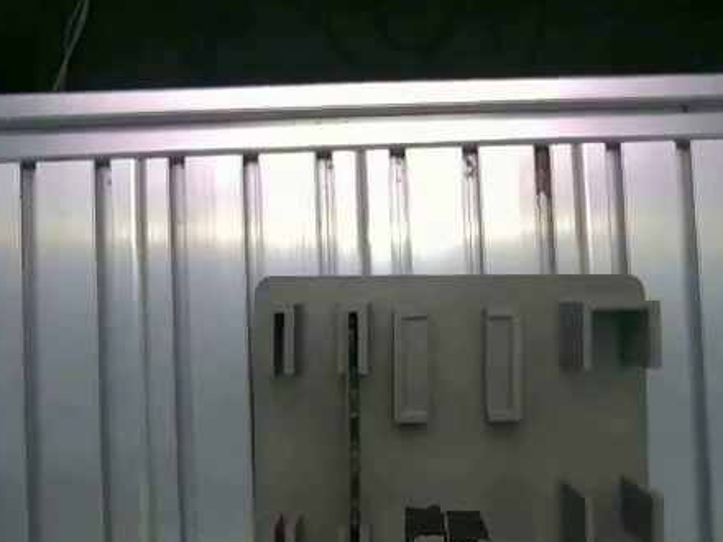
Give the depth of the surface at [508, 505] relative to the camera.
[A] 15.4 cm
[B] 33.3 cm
B
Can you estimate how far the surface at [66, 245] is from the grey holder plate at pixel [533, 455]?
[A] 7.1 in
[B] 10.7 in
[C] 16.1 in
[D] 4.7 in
B
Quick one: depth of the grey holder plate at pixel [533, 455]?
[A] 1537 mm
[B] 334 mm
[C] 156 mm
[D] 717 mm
B
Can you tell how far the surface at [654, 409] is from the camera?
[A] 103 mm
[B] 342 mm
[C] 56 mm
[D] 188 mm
B
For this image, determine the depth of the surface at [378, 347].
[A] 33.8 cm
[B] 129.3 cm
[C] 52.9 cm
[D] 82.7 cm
A
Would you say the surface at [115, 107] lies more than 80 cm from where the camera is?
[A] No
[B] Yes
A
